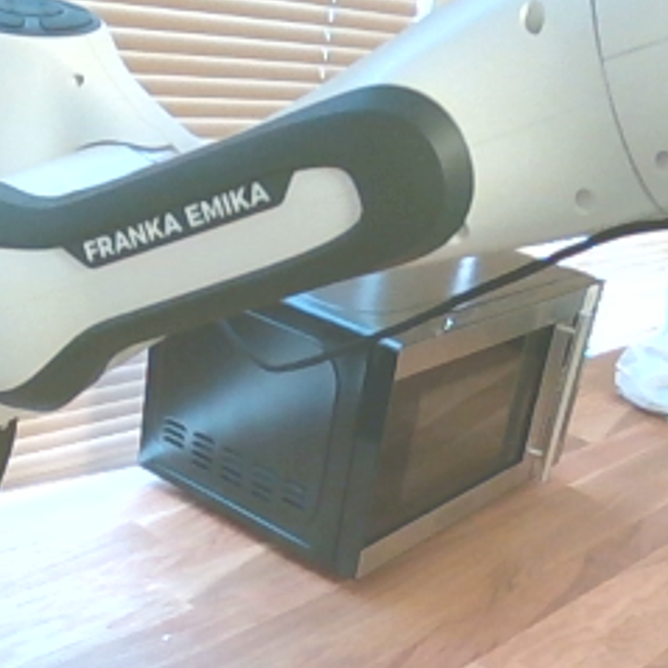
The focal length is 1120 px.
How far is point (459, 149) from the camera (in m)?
0.379
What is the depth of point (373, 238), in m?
0.391
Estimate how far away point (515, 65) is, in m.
0.375
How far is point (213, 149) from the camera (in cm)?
40.2
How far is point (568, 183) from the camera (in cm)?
38.8
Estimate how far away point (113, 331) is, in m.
0.441
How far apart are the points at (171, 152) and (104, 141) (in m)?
0.032
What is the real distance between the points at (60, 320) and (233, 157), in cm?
10.2
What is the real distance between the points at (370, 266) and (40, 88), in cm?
21.2
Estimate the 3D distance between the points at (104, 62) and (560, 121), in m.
0.244
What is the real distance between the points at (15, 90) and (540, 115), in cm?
25.9
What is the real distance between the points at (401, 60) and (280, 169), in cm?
5.5
